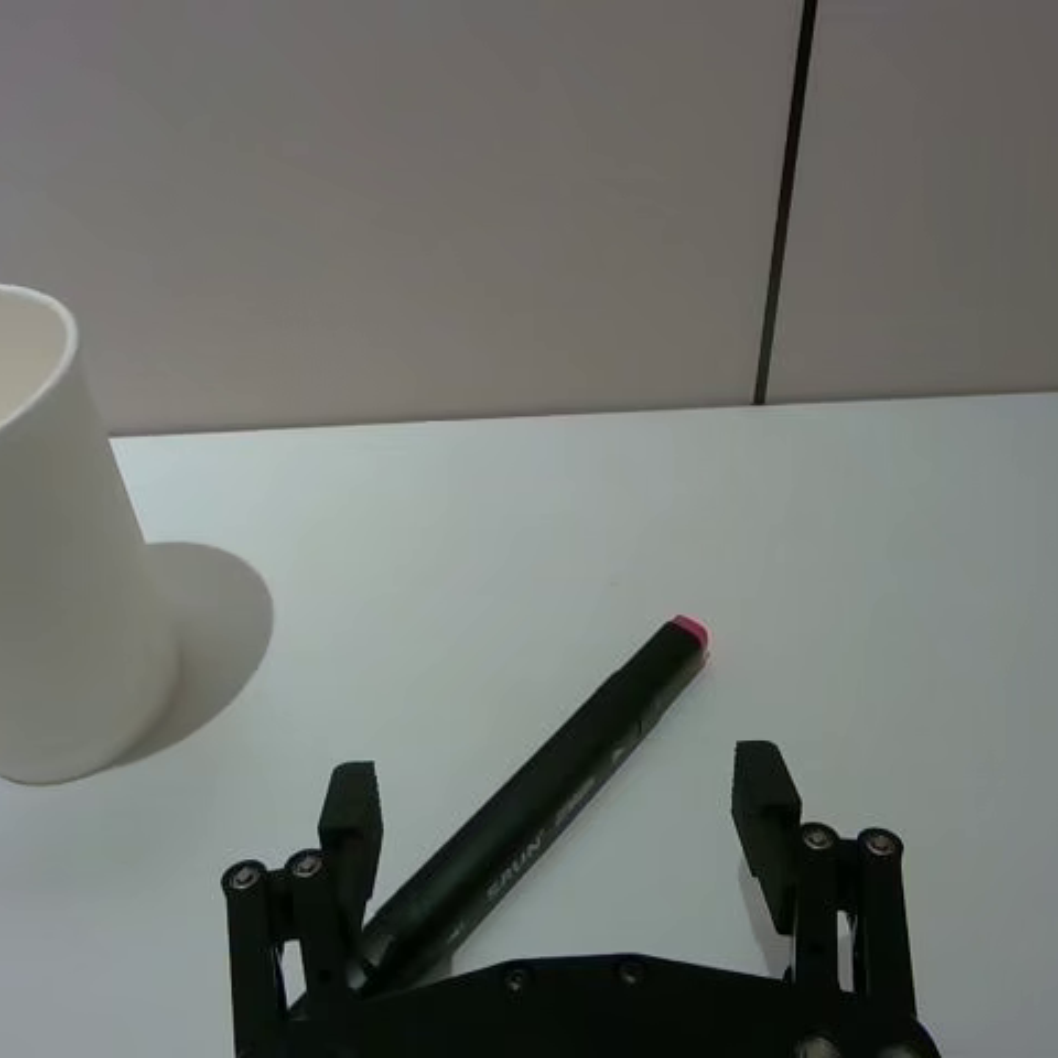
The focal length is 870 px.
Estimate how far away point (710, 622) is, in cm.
27.9
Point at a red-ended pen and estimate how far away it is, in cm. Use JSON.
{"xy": [439, 904], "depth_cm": 19.8}
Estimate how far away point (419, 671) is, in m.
0.272
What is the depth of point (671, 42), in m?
0.263
